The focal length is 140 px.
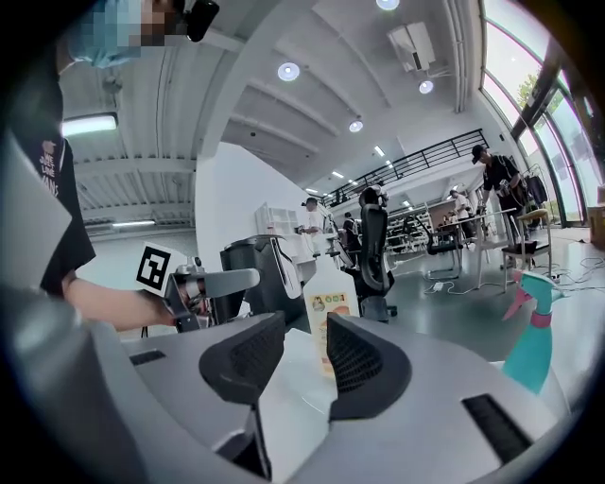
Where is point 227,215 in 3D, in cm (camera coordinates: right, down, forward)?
(-147.8, -54.4, 248.9)

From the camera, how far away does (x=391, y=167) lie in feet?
15.762

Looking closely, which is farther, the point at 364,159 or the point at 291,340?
the point at 364,159

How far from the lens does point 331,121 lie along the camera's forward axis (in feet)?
16.411

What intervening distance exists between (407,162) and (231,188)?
6.018 m

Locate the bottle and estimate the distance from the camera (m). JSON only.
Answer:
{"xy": [326, 289], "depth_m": 0.250}

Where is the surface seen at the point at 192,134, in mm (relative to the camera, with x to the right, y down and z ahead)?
(-1548, -1498, 1362)

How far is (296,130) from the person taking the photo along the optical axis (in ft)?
17.244

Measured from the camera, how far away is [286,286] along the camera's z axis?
162.1 cm

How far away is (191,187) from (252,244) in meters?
2.529

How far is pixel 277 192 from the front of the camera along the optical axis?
11.369ft

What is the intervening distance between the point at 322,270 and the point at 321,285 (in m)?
0.029

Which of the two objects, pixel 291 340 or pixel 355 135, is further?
pixel 355 135

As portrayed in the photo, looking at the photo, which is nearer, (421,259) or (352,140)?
(421,259)

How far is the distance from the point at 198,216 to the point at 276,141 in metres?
5.685

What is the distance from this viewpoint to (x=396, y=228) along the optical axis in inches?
200.18

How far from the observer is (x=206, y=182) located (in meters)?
1.573

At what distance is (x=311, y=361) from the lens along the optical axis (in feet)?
1.011
